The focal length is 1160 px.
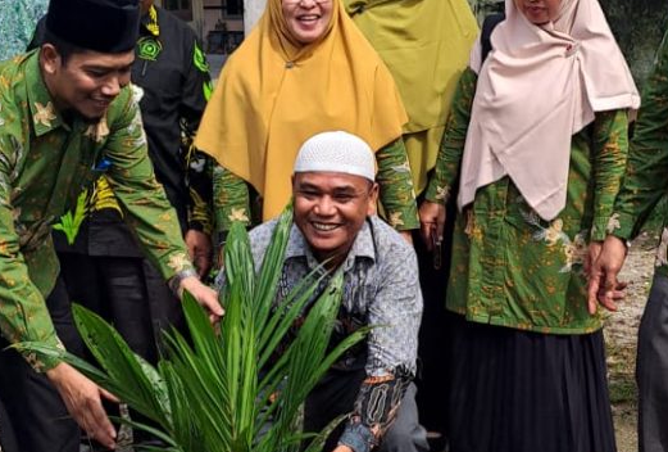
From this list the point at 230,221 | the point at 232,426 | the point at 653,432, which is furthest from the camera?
the point at 230,221

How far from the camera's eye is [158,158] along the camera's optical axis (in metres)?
3.94

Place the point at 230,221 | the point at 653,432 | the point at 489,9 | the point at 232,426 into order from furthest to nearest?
the point at 489,9, the point at 230,221, the point at 653,432, the point at 232,426

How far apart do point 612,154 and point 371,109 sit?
80 centimetres

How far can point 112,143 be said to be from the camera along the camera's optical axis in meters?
3.16

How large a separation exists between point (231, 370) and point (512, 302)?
4.96 feet

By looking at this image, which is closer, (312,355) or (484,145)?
(312,355)

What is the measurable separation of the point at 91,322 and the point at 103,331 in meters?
0.03

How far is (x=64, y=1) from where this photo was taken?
2.72 m

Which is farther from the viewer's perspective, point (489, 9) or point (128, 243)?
point (489, 9)

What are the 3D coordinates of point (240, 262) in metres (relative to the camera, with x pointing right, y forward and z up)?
(-0.23, 2.88, -0.09)

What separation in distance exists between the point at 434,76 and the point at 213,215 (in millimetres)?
910

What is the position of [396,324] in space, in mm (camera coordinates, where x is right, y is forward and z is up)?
(166, 3057, -259)

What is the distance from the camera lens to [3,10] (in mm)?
4251

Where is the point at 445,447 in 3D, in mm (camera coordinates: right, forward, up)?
(421, 4367, -835)

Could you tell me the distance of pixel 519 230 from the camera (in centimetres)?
384

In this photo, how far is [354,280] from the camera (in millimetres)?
3168

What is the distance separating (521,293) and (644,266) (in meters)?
3.20

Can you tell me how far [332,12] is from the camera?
384cm

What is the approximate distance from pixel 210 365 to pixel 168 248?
0.70 m

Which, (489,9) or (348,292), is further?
(489,9)

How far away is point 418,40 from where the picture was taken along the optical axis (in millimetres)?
4086

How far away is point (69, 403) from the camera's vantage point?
2.68 meters
